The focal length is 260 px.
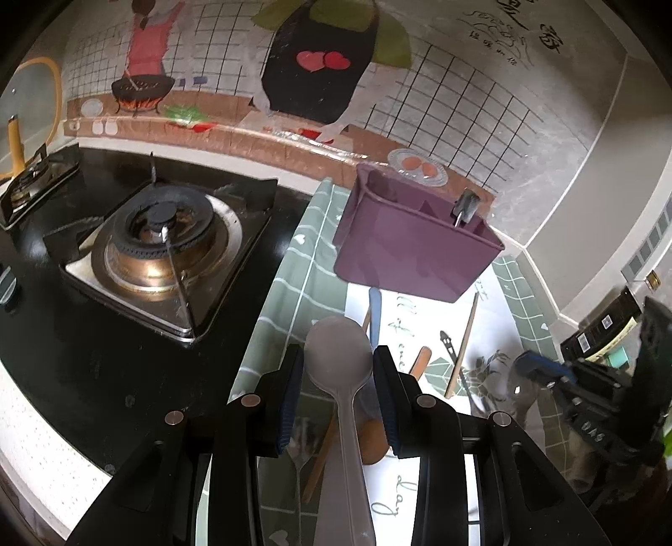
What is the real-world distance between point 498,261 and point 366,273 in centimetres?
37.7

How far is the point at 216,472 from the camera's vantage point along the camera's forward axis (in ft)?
0.143

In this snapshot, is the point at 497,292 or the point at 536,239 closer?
the point at 497,292

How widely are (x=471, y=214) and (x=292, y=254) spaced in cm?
23.3

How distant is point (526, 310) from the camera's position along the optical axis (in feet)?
1.270

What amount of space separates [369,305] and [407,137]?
0.982 feet

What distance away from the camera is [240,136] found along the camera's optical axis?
38.9 centimetres

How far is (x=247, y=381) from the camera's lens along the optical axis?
6.54 inches

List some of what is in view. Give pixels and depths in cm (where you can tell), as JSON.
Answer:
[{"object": "translucent white spoon", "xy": [341, 364], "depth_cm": 12.5}, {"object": "gas stove", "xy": [164, 252], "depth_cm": 19.1}, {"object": "dark box", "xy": [604, 331]}, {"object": "purple utensil holder", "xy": [413, 248], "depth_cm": 25.6}]

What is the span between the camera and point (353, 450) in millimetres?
71

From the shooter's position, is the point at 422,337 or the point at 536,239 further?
the point at 536,239

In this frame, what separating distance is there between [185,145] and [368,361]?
0.524 metres

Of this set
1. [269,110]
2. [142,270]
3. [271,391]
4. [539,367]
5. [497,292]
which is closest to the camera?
[271,391]

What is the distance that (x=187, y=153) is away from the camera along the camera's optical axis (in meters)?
0.385

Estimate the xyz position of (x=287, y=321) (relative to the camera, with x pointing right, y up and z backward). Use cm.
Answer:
(-4.3, -3.2, -22.0)

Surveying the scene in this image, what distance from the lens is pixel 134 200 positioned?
0.709 feet

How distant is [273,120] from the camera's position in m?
0.377

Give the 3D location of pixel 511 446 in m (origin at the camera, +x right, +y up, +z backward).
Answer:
(0.048, -0.044, -0.048)
